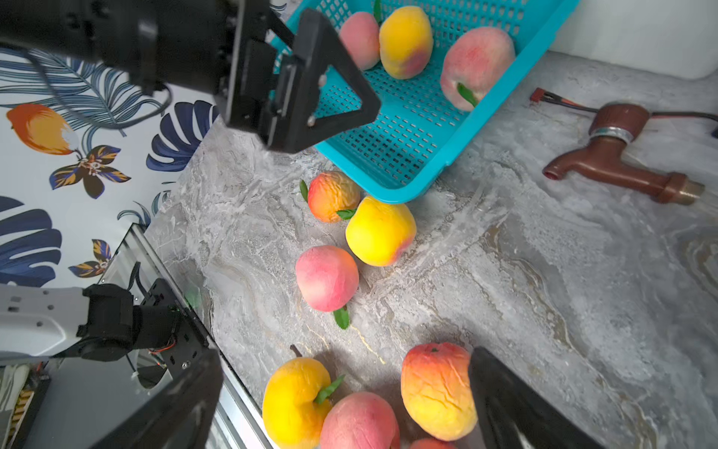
Centering the claw on the wrinkled orange peach located at (436, 388) means moving it 2.9 inches right and 4.8 inches down.
Looking through the camera, the wrinkled orange peach located at (436, 388) is about 8.2 inches away.
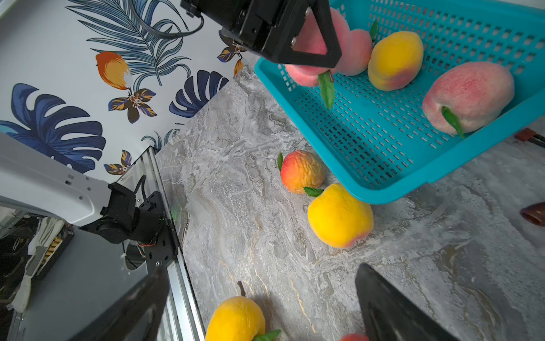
Centering the claw on the held pink peach located at (305, 76) means moving it 1.8 inches right and 3.0 inches up.
Looking through the camera, the held pink peach located at (305, 76) is about 8.6 inches away.
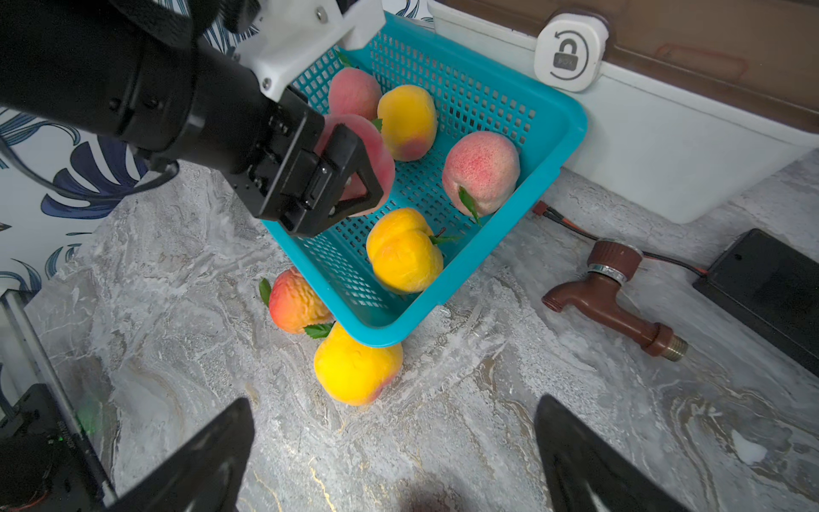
Centering the claw on the basket located at (574, 122) means moving it 5.7 inches right and 2.8 inches up.
Looking through the camera, the basket located at (574, 122) is about 9.4 inches away.
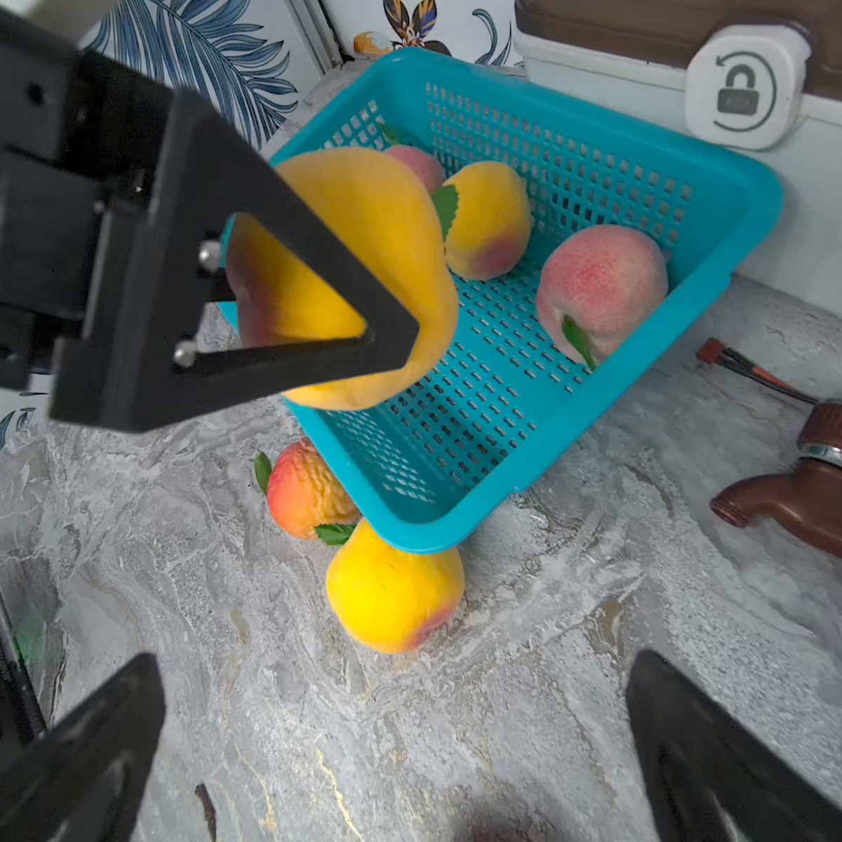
Centering the claw on the held yellow peach located at (366, 218) means moving it 0.5 inches left and 2.9 inches up.
Looking through the camera, the brown tap located at (840, 510) is about 9.3 inches away.
